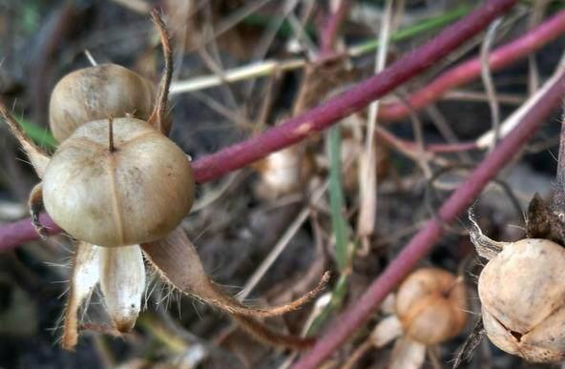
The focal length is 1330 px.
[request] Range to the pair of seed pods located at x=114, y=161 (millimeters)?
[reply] The depth is 84 millimeters.
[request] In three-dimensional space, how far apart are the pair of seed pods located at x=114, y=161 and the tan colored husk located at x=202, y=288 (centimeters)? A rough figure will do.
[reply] They're about 1 centimeter apart.
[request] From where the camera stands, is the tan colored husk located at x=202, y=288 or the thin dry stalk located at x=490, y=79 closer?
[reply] The tan colored husk, I think.
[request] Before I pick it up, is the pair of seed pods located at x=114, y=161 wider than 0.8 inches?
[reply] no
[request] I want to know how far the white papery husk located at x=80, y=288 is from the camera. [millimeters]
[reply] Approximately 92 millimeters.
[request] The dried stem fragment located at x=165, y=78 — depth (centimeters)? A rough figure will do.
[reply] I'd estimate 9 centimeters.
